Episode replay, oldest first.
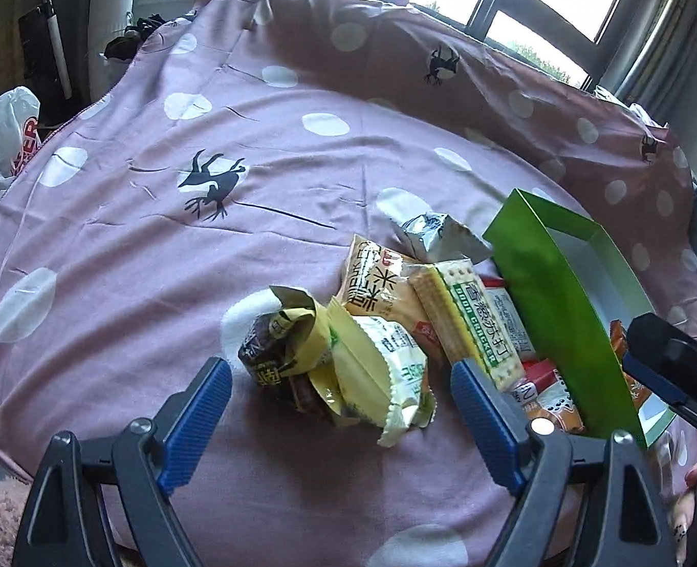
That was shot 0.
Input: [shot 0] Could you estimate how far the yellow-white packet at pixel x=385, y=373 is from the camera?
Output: 13 centimeters
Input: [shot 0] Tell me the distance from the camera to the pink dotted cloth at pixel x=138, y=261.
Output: 19 centimeters
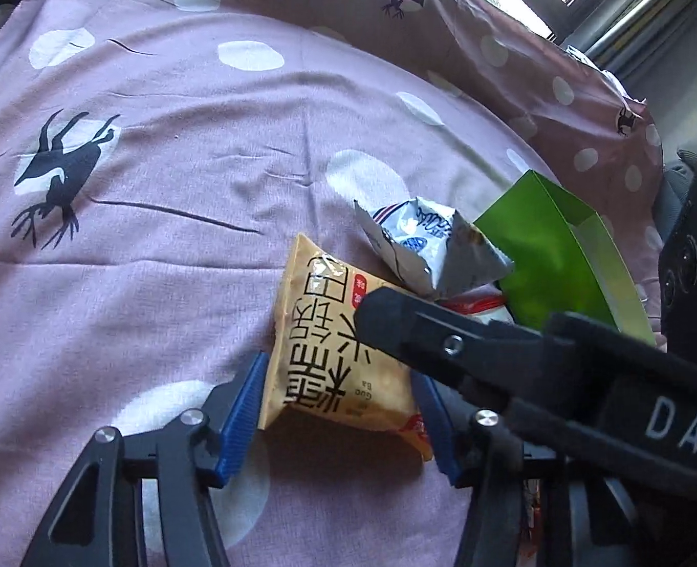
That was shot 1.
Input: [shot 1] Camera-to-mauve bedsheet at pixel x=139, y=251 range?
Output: 11 centimeters
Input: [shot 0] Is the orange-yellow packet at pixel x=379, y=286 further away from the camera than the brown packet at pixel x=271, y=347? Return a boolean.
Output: True
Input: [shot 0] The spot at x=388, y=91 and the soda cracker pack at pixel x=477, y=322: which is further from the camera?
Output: The spot at x=388, y=91
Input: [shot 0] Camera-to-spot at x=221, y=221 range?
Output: 23 centimeters
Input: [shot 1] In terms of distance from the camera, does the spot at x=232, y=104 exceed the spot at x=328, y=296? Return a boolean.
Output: True
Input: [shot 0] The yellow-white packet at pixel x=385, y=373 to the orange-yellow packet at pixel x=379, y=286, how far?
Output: 8 centimeters
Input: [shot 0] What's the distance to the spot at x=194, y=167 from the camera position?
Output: 26 centimeters
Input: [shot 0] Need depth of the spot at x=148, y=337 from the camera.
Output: 16 centimeters
